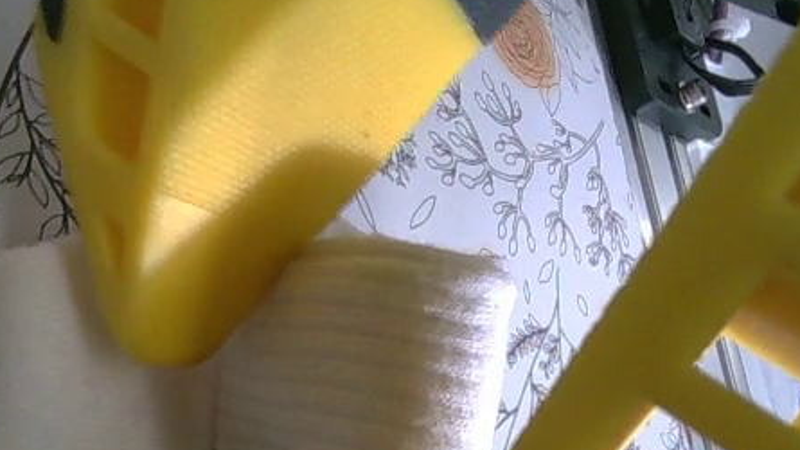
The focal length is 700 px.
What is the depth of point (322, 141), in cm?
8.3
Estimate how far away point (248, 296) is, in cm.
8.9
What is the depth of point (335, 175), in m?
0.088
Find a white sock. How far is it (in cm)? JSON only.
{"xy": [360, 409], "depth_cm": 8.3}
